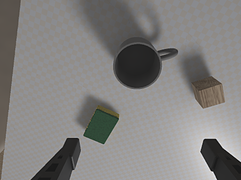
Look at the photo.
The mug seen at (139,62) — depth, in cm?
35.3 centimeters
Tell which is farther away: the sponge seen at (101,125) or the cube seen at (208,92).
the sponge
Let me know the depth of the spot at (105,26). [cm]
33.0 centimeters
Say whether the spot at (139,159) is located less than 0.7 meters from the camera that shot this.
yes
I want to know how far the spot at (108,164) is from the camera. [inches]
19.6 inches
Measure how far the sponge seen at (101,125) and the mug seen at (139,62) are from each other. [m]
0.183 meters
